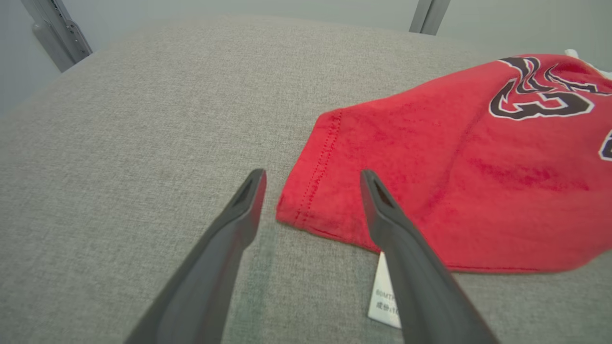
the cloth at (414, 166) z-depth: 147 millimetres
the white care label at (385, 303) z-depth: 111 millimetres
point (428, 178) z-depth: 143 millimetres
